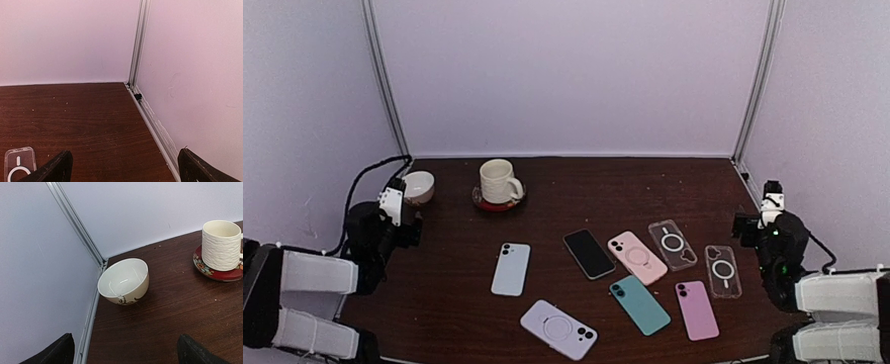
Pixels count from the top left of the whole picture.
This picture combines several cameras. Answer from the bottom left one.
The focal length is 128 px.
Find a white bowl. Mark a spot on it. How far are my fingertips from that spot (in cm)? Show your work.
Where the fingertips would meet: pixel (126, 343), depth ≈ 9.3 cm
White bowl: pixel (123, 281), depth ≈ 32.0 cm
Ahead = object depth − fingertip depth = 32.0 − 9.3 = 22.7 cm
Right of the fingertips ≈ -0.4 cm
Down from the fingertips ≈ -4.2 cm
Straight-line distance = √(ahead² + right² + down²) = √(22.7² + (-0.4)² + (-4.2)²) = 23.1 cm
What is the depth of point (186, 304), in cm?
22.9
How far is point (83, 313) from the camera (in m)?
0.338
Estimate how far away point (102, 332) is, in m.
0.265
